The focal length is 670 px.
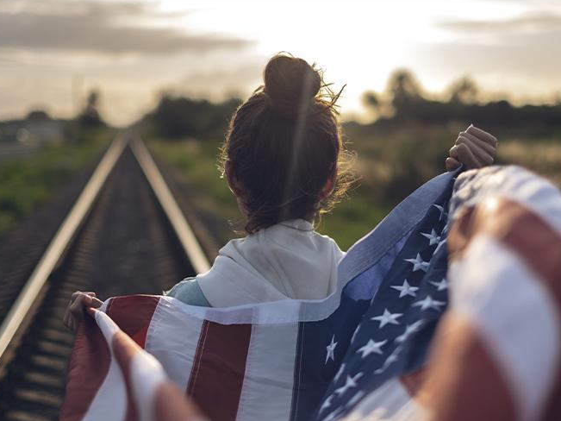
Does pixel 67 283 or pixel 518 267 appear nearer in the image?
pixel 518 267

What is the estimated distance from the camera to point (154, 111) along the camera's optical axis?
256 ft

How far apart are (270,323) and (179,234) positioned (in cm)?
567

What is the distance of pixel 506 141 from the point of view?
711 inches

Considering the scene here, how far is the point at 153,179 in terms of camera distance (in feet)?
54.6

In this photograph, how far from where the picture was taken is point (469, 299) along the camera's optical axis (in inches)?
45.5

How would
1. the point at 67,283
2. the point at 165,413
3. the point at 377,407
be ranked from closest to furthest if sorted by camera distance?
the point at 165,413 → the point at 377,407 → the point at 67,283

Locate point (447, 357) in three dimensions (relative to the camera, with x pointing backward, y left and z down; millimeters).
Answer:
(-1146, -287, 252)

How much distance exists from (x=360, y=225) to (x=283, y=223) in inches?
308

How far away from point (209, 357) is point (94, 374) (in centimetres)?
33

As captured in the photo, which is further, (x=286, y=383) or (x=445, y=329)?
(x=286, y=383)

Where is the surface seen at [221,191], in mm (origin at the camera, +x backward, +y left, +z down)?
(-13412, 1190, -388)

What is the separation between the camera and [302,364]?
6.53 ft

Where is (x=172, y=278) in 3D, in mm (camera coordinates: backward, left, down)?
(-6255, 1005, 631)

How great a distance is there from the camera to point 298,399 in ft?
6.44

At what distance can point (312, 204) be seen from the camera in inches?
83.1

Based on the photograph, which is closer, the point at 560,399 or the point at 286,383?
the point at 560,399

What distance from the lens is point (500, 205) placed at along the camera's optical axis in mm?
1334

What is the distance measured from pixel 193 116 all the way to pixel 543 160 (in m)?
56.1

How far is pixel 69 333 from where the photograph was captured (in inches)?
193

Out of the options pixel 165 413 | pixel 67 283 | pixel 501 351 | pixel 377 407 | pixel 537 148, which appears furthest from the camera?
pixel 537 148

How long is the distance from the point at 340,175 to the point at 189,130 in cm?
6107

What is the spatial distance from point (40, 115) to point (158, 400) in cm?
5607
